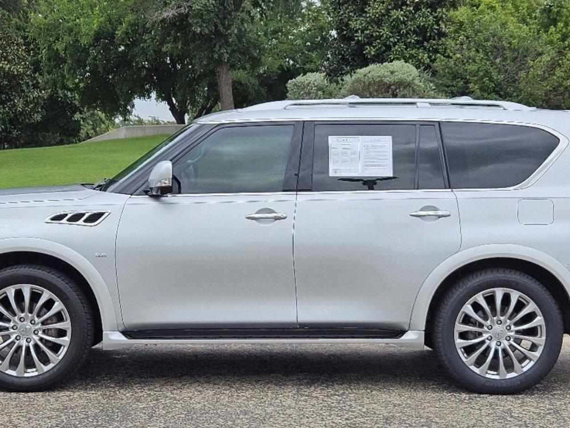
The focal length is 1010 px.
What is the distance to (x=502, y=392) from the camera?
6.65 meters

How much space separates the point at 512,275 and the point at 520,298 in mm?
161

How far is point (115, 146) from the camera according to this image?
1548 inches

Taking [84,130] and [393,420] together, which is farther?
[84,130]

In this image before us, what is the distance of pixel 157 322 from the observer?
21.7 feet

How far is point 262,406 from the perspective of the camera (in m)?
6.36

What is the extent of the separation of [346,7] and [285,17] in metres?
9.38

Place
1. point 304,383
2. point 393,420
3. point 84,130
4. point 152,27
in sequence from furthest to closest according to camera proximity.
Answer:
point 84,130 > point 152,27 > point 304,383 > point 393,420

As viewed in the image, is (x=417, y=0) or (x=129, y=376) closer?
(x=129, y=376)

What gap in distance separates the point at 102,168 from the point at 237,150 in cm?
2158

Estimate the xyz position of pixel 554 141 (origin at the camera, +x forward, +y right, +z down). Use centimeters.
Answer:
(687, 183, -49)

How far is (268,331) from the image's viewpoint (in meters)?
6.64

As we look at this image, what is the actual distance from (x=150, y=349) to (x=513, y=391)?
3192mm

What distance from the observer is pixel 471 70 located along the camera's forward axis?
2997cm

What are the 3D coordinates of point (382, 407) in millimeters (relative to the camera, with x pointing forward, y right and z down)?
(6368, 614, 1221)

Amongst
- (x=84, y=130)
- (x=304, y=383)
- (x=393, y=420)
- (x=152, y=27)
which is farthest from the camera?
(x=84, y=130)

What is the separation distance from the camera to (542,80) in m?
30.5

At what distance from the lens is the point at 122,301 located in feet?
21.7

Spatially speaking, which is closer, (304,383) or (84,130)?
(304,383)

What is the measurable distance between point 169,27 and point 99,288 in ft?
103

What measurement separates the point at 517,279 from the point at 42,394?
3.21 m

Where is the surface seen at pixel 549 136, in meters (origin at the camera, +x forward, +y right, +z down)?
(6.89, 1.80, -0.53)

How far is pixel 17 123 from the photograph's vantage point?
5994 cm
